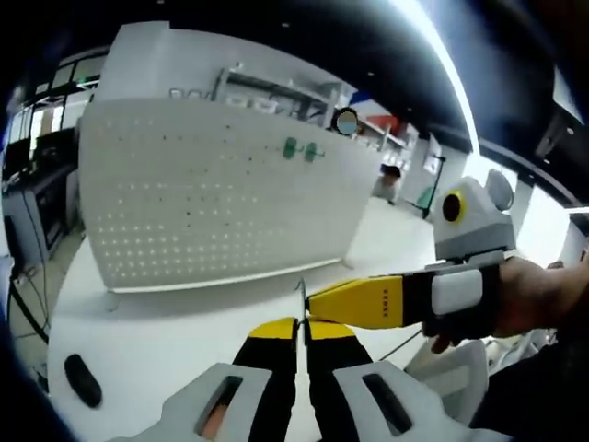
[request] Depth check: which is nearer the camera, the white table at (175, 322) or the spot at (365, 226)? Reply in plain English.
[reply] The nearer to the camera, of the white table at (175, 322) and the spot at (365, 226), is the white table at (175, 322).
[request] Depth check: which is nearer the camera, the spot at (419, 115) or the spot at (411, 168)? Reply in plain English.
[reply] The nearer to the camera, of the spot at (419, 115) and the spot at (411, 168), is the spot at (419, 115).
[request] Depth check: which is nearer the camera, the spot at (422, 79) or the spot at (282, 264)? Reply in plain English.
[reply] The nearer to the camera, of the spot at (422, 79) and the spot at (282, 264), is the spot at (282, 264).
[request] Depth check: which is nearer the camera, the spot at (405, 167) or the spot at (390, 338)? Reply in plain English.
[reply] The nearer to the camera, of the spot at (405, 167) and the spot at (390, 338), is the spot at (390, 338).
